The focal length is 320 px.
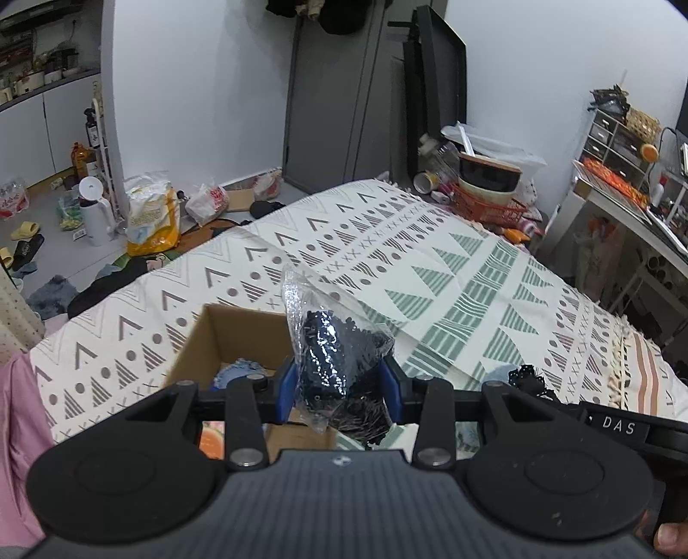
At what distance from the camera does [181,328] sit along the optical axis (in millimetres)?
397

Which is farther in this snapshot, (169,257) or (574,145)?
(169,257)

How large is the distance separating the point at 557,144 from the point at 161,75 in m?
1.463

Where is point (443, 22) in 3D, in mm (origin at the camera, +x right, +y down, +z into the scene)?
(307, -789, 673)

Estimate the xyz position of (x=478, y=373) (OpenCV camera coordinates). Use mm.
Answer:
(182, 114, 382)

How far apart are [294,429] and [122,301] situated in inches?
12.77

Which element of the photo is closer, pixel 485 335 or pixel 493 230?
pixel 485 335

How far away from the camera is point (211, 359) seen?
0.336 m

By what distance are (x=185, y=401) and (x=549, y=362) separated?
1.646ft

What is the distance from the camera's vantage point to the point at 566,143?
769 mm

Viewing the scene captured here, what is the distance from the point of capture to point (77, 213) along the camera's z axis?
1.169 meters

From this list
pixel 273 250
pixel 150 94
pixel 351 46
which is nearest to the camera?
pixel 273 250

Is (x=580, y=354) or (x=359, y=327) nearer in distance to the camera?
(x=359, y=327)

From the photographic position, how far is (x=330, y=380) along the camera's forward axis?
0.416 ft

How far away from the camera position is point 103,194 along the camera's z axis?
105.4cm

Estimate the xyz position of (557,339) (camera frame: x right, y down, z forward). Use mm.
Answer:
(363, 90, 443)

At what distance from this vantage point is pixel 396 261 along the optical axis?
556mm

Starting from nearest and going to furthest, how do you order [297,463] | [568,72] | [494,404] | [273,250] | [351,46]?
1. [297,463]
2. [494,404]
3. [273,250]
4. [568,72]
5. [351,46]

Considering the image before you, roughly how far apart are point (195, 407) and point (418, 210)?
0.682 m

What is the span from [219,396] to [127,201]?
1.290m

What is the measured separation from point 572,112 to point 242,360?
1.122 metres

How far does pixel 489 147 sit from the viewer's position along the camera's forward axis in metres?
0.749

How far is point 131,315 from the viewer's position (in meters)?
0.393
